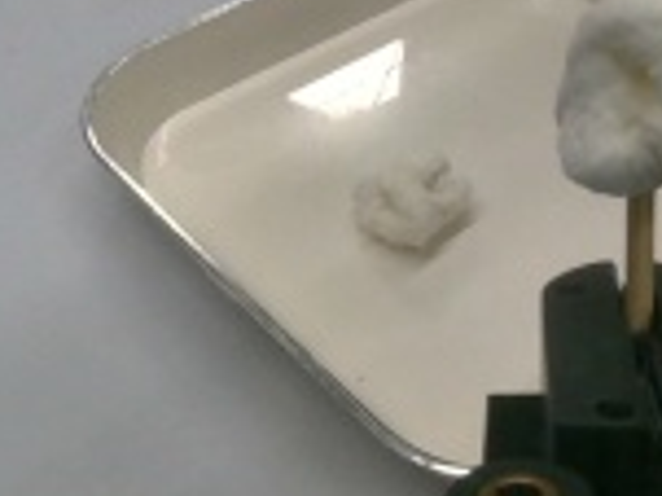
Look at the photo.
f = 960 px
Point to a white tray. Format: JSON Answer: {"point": [238, 59]}
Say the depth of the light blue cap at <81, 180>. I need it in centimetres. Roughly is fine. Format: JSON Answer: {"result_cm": null}
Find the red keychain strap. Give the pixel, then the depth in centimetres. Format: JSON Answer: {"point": null, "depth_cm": null}
